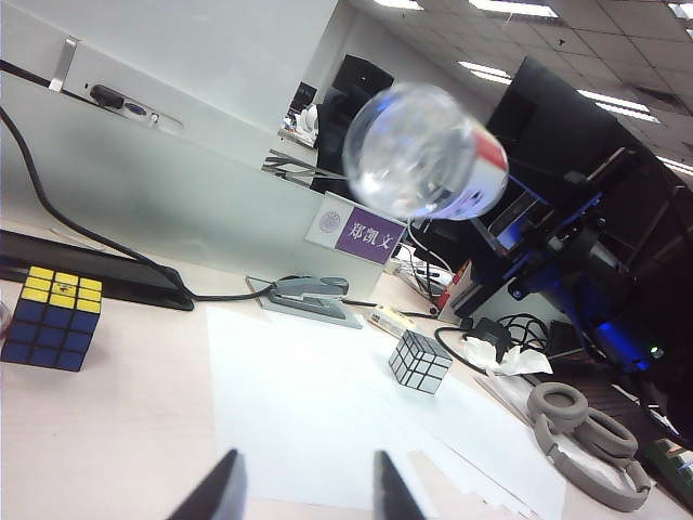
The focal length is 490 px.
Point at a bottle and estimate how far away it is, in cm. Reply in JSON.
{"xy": [460, 179], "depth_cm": 25.9}
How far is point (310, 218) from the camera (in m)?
0.78
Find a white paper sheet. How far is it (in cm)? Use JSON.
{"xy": [309, 398], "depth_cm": 53.8}
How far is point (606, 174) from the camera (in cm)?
35.0
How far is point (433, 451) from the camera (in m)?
0.56
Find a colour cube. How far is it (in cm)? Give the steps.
Position in the image: (59, 306)
Edges: (40, 365), (68, 274)
Size in the image = sqrt((68 - 40)**2 + (365 - 274)**2) = 95 px
True size ~ 7.8 cm
Distance from the camera = focal length * true size / size in the image = 490 * 7.8 / 95 = 40.2 cm
